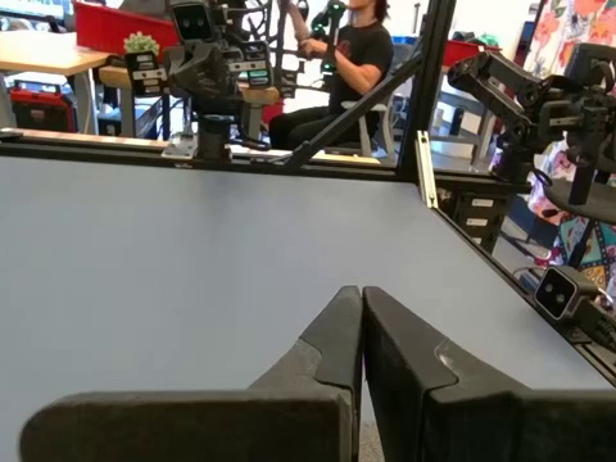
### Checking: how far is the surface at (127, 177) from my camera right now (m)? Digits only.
0.642

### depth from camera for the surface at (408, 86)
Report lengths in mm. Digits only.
788

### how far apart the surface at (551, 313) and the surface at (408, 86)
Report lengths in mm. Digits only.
526

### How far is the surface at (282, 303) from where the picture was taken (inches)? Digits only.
15.5

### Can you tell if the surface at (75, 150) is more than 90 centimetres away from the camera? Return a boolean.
false

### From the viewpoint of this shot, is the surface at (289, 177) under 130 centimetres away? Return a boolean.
true

